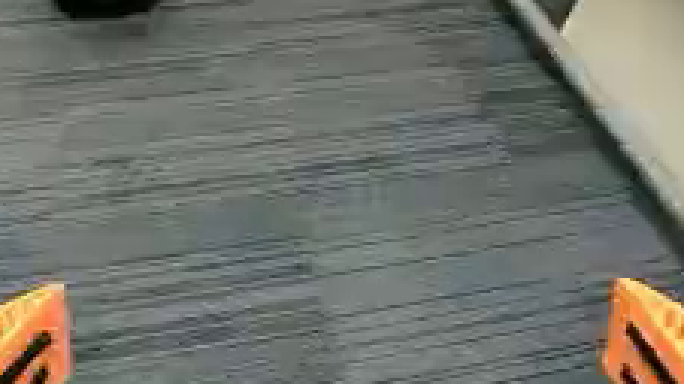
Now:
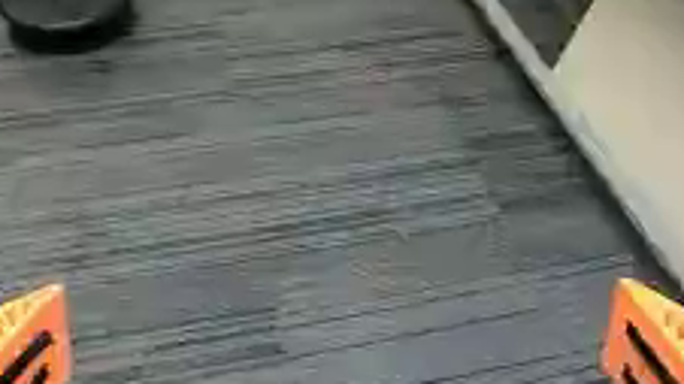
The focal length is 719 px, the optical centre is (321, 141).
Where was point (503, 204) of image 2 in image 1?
[513, 150]
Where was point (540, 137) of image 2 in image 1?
[547, 92]
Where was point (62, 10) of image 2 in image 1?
out of view
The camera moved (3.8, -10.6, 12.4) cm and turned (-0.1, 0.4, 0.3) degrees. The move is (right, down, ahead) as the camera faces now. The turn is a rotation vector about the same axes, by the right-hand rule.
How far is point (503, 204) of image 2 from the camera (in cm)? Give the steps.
In image 1: (513, 150)
Lens distortion: small
Corrected for the turn = (513, 150) rotated by (0.1, -0.4, -0.3) degrees = (508, 148)
Parallax in y = 148 - 204 = -56 px
Pixels from centre = 148 - 141 = 7 px
Depth = (focal length * move down - pixels from centre * move ahead) / parallax = (719 * (-10.6) - 7 * 12.4) / (-56) = (-7621.4 - 86.8) / (-56) = -7708.2 / (-56) = 137.6 cm
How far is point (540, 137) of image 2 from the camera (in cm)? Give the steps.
In image 1: (547, 92)
Lens distortion: small
Corrected for the turn = (547, 92) rotated by (0.1, -0.4, -0.3) degrees = (541, 90)
Parallax in y = 90 - 137 = -47 px
Pixels from centre = 90 - 141 = -51 px
Depth = (focal length * move down - pixels from centre * move ahead) / parallax = (719 * (-10.6) - (-51) * 12.4) / (-47) = (-7621.4 - (-632.4)) / (-47) = -6989 / (-47) = 148.7 cm
